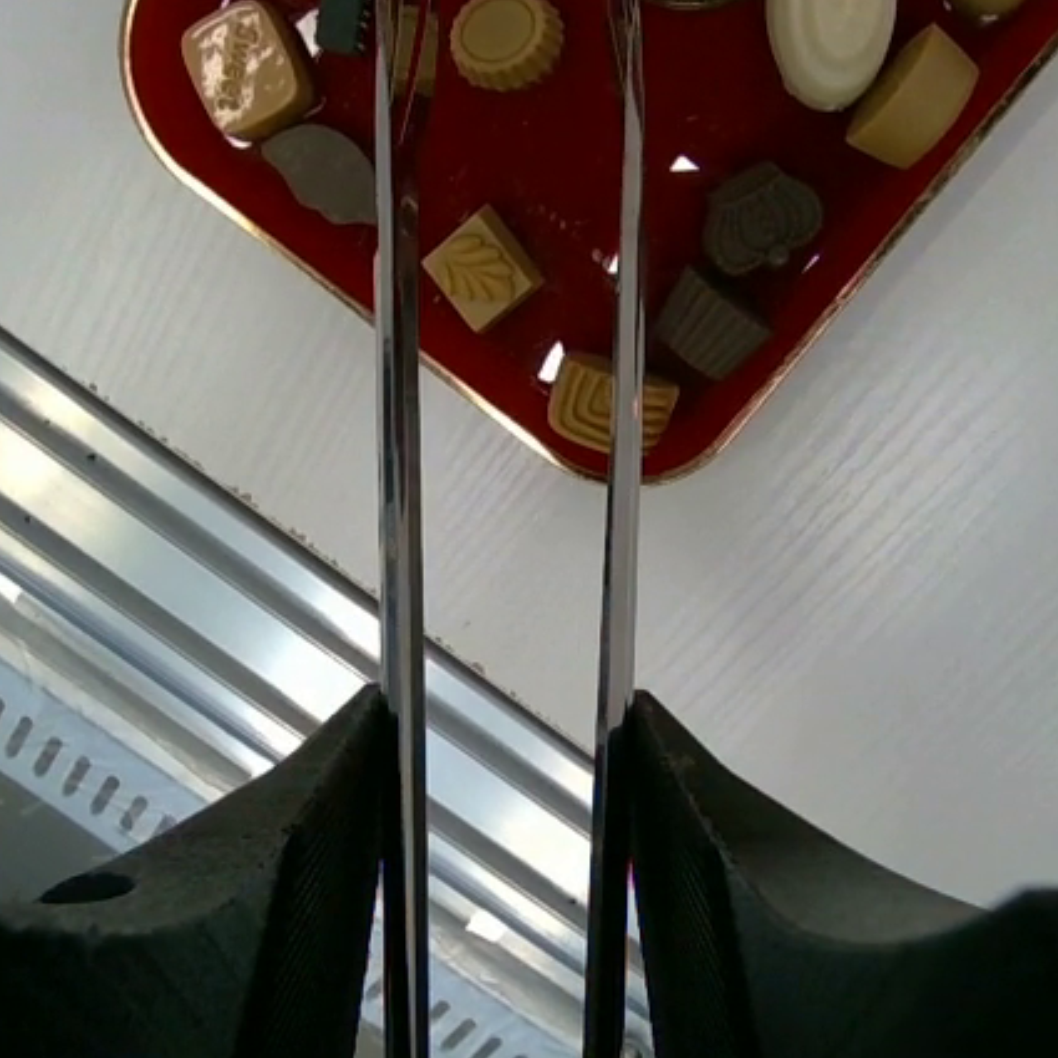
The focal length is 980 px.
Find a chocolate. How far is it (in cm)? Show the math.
Pixel: (329, 173)
Edge pixels: (286, 132), (374, 220)
Size in pixels = sqrt((374 - 286)^2 + (220 - 132)^2) = 124 px
Real size: about 2.8 cm
Distance = focal length * real size / size in pixels = 980 * 2.8 / 124 = 22.1 cm
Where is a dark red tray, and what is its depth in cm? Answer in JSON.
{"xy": [533, 153], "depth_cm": 22.9}
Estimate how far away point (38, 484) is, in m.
0.28
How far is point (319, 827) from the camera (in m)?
0.09
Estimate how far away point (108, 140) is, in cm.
24.5
